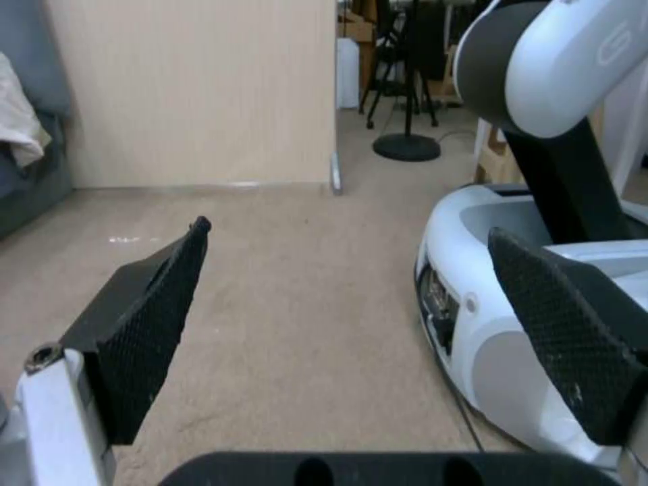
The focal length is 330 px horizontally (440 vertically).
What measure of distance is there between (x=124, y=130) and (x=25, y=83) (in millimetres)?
321

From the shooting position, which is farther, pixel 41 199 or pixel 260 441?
pixel 41 199

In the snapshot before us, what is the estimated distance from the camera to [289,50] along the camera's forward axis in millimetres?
1310

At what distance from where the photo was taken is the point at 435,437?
1.894 ft

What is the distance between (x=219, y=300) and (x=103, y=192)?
0.939 meters

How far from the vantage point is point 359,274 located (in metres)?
0.963

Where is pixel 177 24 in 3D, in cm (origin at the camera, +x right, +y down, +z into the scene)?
(-57.0, -63.8, 126.5)

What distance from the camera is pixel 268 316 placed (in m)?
0.820

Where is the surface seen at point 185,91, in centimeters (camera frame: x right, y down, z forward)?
(-57.4, -47.1, 134.6)

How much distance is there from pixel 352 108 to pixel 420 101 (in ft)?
1.870

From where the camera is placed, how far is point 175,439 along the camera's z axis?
57.4 cm

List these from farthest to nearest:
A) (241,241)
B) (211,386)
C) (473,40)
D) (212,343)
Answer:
(241,241) > (212,343) > (211,386) > (473,40)

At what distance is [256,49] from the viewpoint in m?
1.304

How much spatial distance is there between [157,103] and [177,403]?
1.068m

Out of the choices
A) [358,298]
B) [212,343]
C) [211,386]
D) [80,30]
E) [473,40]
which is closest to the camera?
[473,40]

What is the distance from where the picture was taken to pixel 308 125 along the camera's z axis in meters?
1.408

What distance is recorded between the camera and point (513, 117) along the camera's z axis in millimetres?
472

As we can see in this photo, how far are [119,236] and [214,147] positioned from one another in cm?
47.7

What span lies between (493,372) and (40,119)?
63.75 inches

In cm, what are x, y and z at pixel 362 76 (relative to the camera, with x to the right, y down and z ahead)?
(35.7, -119.0, 311.3)

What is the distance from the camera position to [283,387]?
0.660 m

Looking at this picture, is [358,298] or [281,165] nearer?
[358,298]

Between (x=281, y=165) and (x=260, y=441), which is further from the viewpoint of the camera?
(x=281, y=165)
